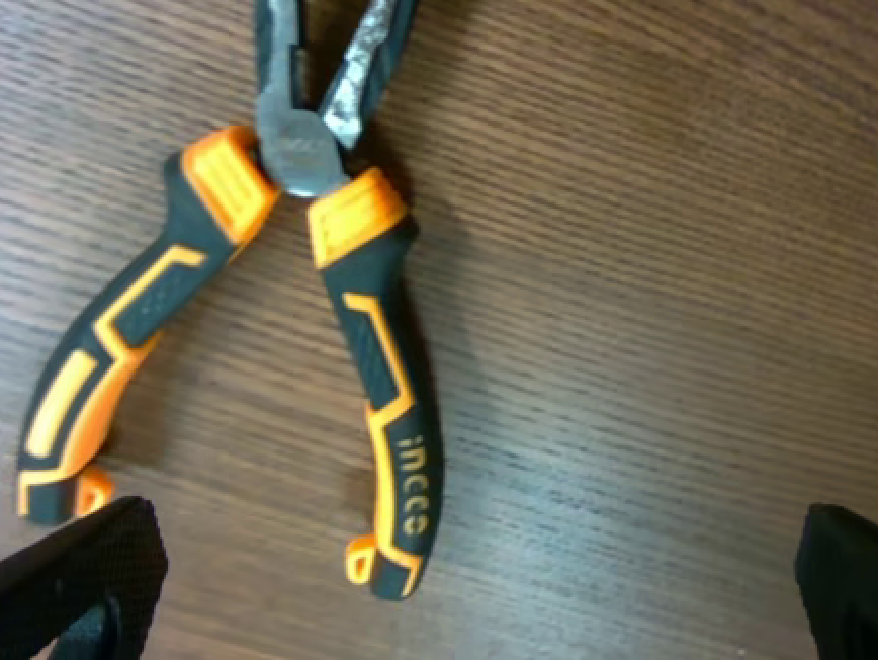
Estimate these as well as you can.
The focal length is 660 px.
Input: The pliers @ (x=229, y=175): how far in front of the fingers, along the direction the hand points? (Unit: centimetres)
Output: approximately 5 cm
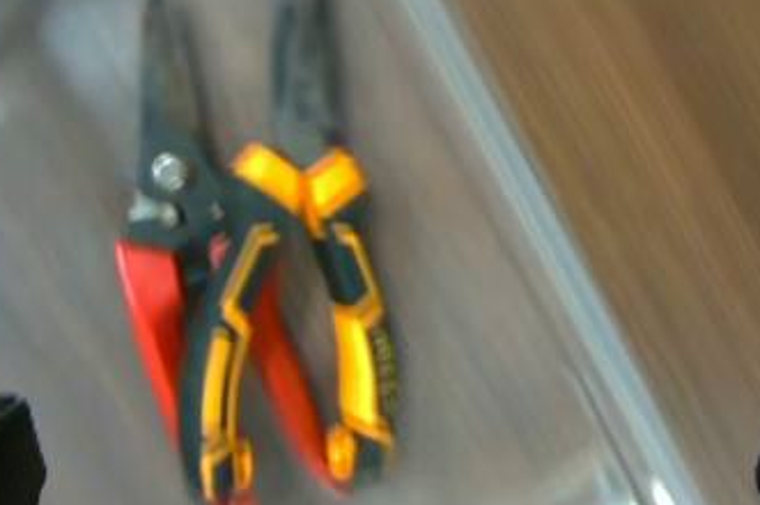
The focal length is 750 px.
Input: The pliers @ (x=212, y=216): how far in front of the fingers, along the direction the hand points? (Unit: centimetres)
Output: approximately 13 cm
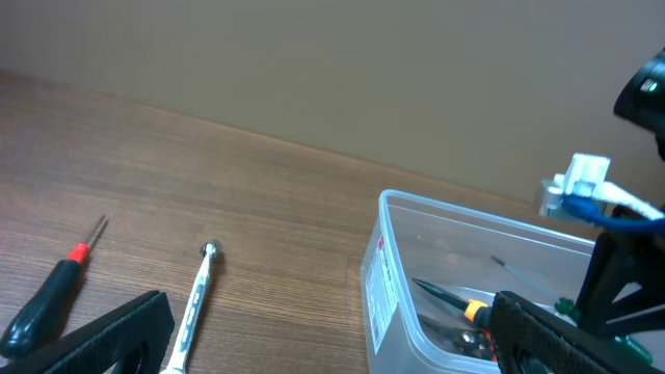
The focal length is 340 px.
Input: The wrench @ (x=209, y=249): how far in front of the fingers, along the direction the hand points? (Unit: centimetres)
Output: approximately 18 cm
